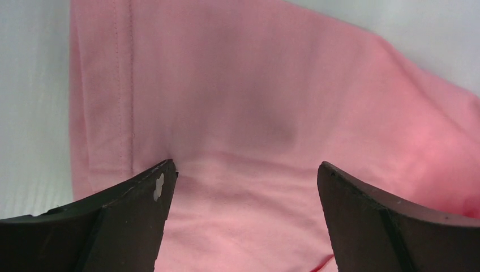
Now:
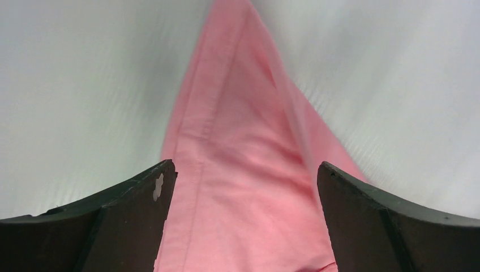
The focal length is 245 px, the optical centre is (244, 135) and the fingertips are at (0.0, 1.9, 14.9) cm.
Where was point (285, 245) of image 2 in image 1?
[253, 264]
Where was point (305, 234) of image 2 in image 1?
[277, 248]
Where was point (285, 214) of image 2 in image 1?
[248, 233]
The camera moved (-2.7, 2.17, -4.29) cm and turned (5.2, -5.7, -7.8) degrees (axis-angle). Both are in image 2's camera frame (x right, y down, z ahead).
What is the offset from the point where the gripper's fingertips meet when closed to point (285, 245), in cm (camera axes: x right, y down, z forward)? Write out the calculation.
Match in image 1: (253, 264)
Lens distortion: small
With the camera's turn undone = (253, 264) rotated by (-5.2, 5.7, 7.8) degrees = (258, 296)
Parallax in y = 296 - 245 = 51 px
Pixels from centre = 296 - 135 = 161 px
Depth = (focal length × move down - pixels from centre × move ahead) / parallax = (245 × 2.17 - 161 × (-4.29)) / 51 = (531.65 - (-690.69)) / 51 = 1222.34 / 51 = 24.0 cm
Right of the camera = (x - centre x) × depth / focal length = (285 - 244) × 24.0 / 245 = 4.0 cm
Down from the camera = (y - centre y) × depth / focal length = (245 - 135) × 24.0 / 245 = 10.8 cm
From the fingertips = (right, down, depth) - fingertips = (4.0, 10.8, 24.0) - (0.0, 1.9, 14.9) = (4.0, 8.9, 9.1) cm
Would closing now pinch that exact spot? no
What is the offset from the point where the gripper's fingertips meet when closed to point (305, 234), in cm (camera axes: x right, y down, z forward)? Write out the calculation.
Match in image 1: (277, 248)
Lens distortion: small
With the camera's turn undone = (277, 248) rotated by (-5.2, 5.7, 7.8) degrees = (286, 284)
Parallax in y = 284 - 234 = 50 px
Pixels from centre = 284 - 135 = 149 px
Depth = (focal length × move down - pixels from centre × move ahead) / parallax = (245 × 2.17 - 149 × (-4.29)) / 50 = (531.65 - (-639.21)) / 50 = 1170.86 / 50 = 23.4 cm
Right of the camera = (x - centre x) × depth / focal length = (305 - 244) × 23.4 / 245 = 5.8 cm
Down from the camera = (y - centre y) × depth / focal length = (234 - 135) × 23.4 / 245 = 9.5 cm
From the fingertips = (right, down, depth) - fingertips = (5.8, 9.5, 23.4) - (0.0, 1.9, 14.9) = (5.8, 7.6, 8.5) cm
Would closing now pinch that exact spot? no
